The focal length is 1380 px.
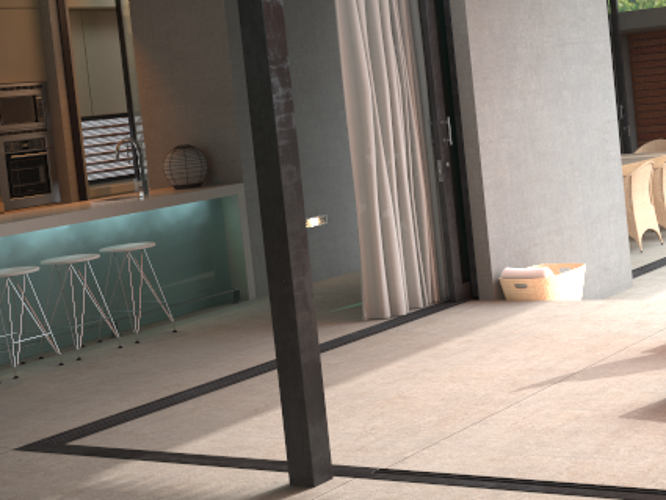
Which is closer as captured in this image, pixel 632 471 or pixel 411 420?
pixel 632 471

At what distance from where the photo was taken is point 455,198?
9612 mm

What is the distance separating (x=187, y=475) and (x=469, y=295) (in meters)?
4.16

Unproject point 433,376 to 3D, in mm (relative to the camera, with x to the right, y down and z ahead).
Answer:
(530, 664, 7310)

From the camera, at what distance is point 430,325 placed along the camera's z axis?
29.2 feet

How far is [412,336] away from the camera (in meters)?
8.57

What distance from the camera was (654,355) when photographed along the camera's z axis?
718cm

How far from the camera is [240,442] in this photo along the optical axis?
6413mm

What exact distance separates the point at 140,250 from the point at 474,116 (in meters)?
2.61

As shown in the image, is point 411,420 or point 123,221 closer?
point 411,420

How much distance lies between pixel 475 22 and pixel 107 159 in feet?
17.0

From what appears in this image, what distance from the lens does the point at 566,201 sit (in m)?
10.4

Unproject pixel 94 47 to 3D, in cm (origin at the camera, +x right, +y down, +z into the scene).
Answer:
(-213, -183, 1267)

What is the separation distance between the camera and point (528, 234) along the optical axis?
997cm

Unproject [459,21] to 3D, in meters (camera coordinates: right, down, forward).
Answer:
(0.87, -1.57, 9.39)

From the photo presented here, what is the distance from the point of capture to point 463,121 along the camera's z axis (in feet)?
31.2

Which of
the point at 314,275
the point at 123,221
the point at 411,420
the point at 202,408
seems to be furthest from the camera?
the point at 314,275

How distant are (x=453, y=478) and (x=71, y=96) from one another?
746cm

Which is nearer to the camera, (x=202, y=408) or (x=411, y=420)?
(x=411, y=420)

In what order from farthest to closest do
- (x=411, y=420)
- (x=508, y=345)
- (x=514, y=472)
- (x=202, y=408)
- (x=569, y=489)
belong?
(x=508, y=345), (x=202, y=408), (x=411, y=420), (x=514, y=472), (x=569, y=489)

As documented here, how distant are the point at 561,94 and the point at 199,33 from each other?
285 centimetres

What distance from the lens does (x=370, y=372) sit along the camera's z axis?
7632 millimetres

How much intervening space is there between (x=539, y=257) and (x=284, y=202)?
5048 mm
